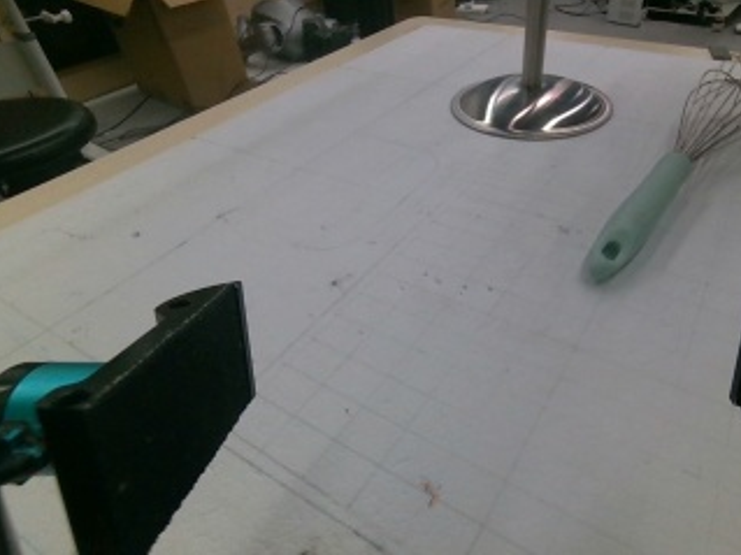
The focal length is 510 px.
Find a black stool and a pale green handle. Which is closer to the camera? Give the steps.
Black stool: at (19, 138), depth ≈ 96.8 cm
Pale green handle: at (623, 235), depth ≈ 28.5 cm
Depths: 28.5 < 96.8
Closer to the camera: pale green handle
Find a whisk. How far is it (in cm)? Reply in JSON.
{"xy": [730, 96], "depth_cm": 48.2}
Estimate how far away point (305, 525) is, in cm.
18.8
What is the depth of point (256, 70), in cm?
227.3
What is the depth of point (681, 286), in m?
0.281
